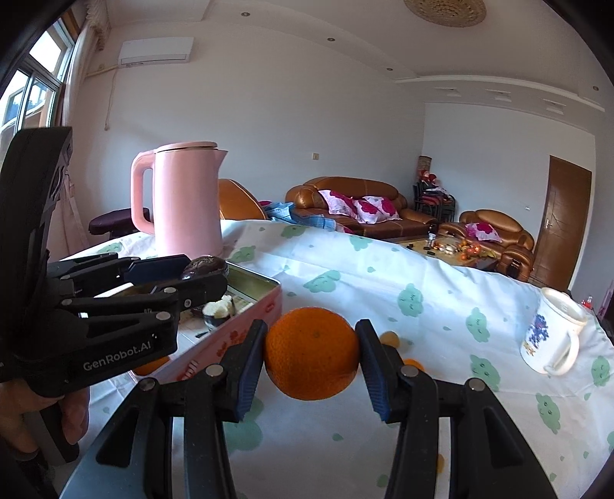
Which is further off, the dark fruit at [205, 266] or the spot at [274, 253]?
The spot at [274, 253]
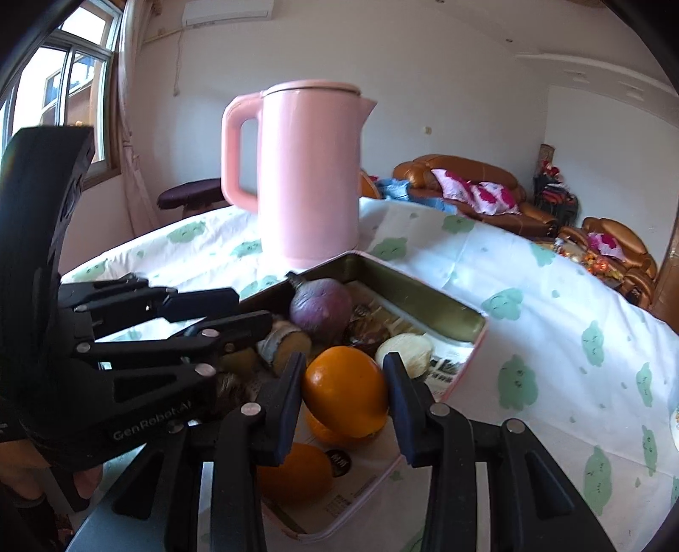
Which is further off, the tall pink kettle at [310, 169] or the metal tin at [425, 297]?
The tall pink kettle
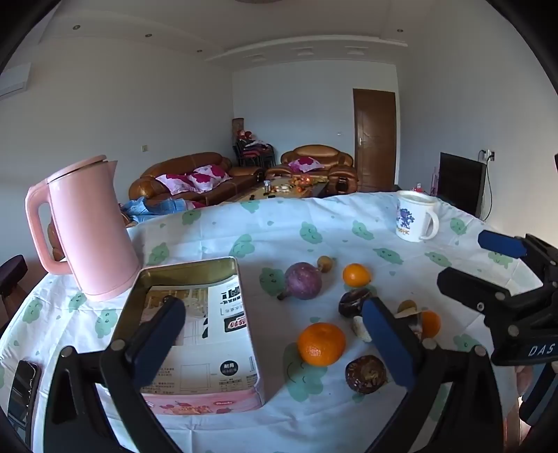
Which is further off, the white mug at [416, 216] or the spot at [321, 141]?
The spot at [321, 141]
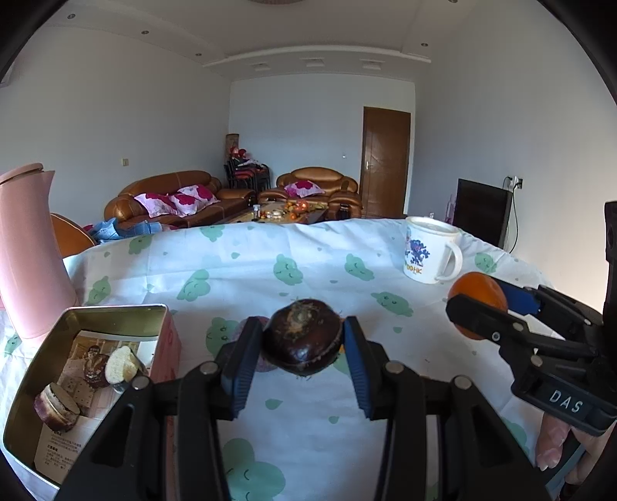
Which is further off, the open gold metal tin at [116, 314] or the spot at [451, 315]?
The open gold metal tin at [116, 314]
